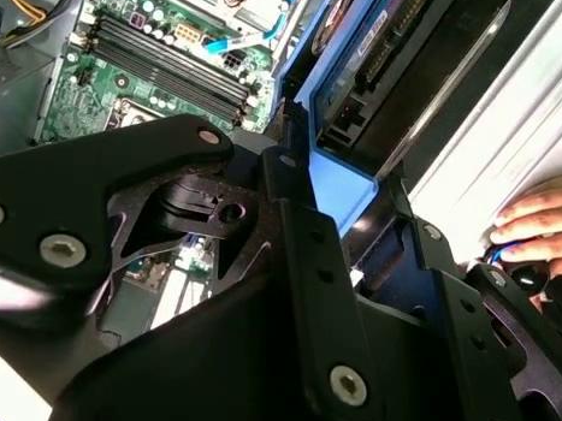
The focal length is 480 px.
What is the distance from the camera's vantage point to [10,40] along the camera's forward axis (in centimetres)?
37.3

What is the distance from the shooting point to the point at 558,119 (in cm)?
42.0

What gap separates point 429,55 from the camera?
0.422 ft

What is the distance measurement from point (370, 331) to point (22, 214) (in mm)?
58

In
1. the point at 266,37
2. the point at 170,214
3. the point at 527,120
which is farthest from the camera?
the point at 527,120

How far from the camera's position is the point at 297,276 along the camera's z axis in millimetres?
80

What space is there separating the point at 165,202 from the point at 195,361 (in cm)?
4.7

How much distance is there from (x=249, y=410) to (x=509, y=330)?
7.0 centimetres

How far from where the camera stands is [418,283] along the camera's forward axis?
10.7 cm

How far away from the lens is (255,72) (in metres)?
0.391

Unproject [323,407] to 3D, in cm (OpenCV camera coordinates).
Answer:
(0.5, 2.5, 6.2)

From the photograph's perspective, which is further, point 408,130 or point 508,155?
point 508,155

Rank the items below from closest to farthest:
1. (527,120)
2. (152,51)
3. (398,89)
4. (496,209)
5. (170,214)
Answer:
(170,214), (398,89), (152,51), (527,120), (496,209)

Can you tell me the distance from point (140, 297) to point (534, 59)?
41.3 centimetres

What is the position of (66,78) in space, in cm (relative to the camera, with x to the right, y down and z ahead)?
(-18.1, -11.2, 40.4)

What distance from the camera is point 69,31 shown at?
0.390 meters

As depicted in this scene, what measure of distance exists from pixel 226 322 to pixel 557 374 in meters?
0.069

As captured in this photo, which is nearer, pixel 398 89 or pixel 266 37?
pixel 398 89

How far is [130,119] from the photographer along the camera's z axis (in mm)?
416

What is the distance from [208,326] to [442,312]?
1.79 inches

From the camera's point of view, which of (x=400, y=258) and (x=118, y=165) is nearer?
(x=118, y=165)

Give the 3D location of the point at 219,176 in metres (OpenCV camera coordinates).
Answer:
(-0.014, -0.008, 0.107)

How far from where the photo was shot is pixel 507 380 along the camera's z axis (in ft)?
0.264
